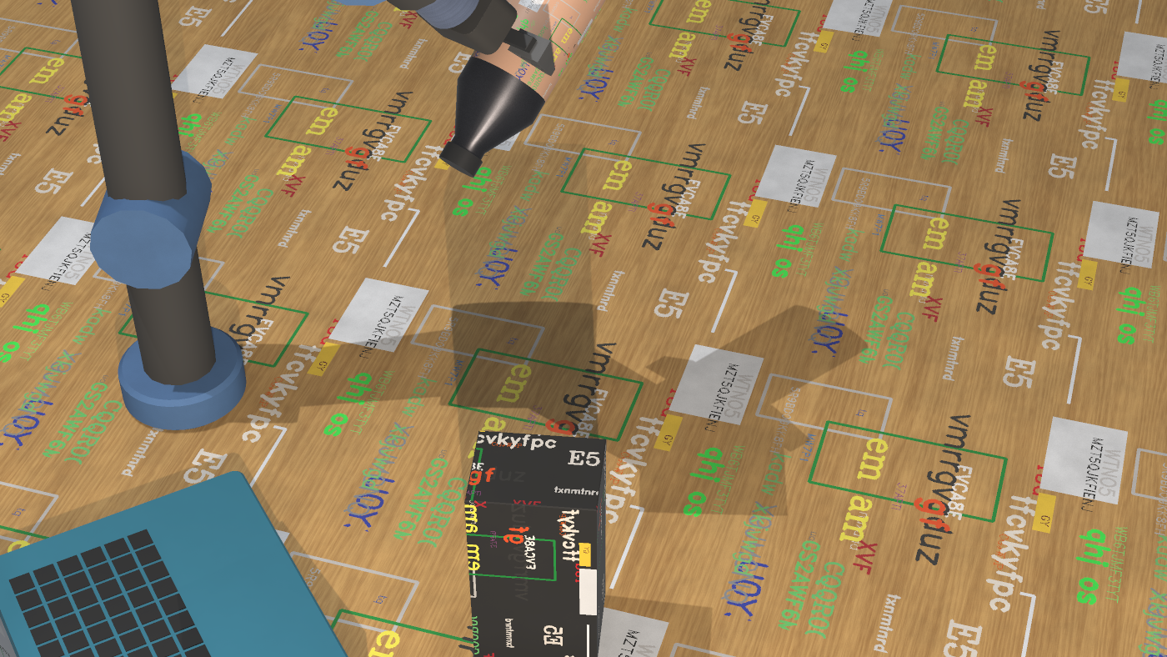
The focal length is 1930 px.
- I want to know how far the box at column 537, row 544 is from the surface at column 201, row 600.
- 0.29 meters
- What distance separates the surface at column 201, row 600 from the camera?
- 1.48 meters
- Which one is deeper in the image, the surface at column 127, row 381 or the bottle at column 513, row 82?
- the surface at column 127, row 381
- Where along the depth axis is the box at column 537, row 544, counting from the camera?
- 1.36 meters
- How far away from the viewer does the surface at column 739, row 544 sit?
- 1.54 meters
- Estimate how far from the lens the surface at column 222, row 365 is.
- 1.64 meters
